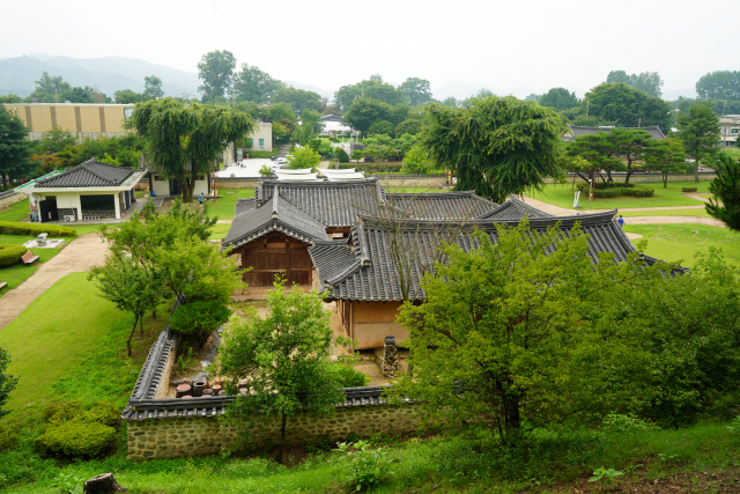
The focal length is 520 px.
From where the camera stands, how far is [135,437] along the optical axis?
37.4 feet

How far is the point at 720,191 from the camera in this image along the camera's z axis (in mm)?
7656

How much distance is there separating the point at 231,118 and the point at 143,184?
42.2ft

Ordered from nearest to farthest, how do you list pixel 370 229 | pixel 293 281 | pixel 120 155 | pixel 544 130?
pixel 370 229 → pixel 293 281 → pixel 544 130 → pixel 120 155

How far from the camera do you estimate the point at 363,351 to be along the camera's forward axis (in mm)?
16969

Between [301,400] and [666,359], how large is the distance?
7.39 meters

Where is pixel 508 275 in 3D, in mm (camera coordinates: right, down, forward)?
(2399, 502, 8984)

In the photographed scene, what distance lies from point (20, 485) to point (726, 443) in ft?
42.6

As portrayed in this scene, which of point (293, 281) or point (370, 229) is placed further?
point (293, 281)

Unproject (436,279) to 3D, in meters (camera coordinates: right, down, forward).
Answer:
(1.19, 0.58, 9.28)

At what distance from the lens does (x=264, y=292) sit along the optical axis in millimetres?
23625

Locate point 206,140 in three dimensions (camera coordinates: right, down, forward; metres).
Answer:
(-14.19, -9.22, 44.88)

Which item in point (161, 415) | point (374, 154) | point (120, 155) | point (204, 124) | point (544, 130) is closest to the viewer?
point (161, 415)

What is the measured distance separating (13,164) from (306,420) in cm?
4494

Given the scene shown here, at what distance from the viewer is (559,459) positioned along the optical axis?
28.1ft

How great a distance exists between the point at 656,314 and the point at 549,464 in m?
3.40

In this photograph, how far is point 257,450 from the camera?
1188 centimetres

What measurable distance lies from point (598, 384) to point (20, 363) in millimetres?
16436

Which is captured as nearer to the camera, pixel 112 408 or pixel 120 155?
pixel 112 408

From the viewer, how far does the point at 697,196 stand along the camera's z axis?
1961 inches

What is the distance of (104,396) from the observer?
14125 millimetres

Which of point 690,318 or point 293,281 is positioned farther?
point 293,281

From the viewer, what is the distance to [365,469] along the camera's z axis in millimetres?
9094
